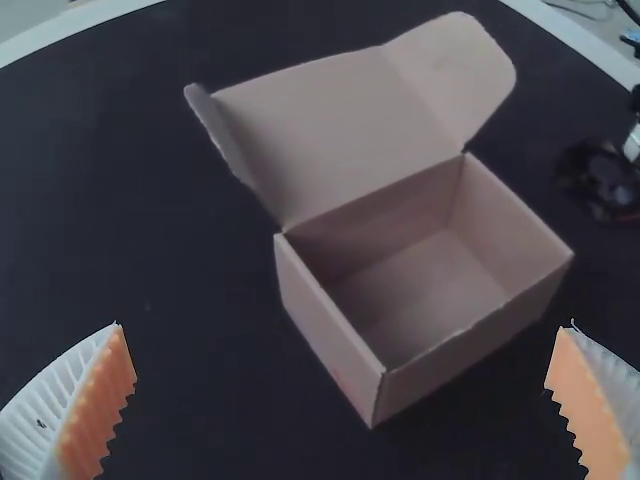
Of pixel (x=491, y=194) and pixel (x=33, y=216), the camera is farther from pixel (x=33, y=216).
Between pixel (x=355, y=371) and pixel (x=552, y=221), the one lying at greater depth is pixel (x=552, y=221).
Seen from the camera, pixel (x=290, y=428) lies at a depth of 14.7 inches.
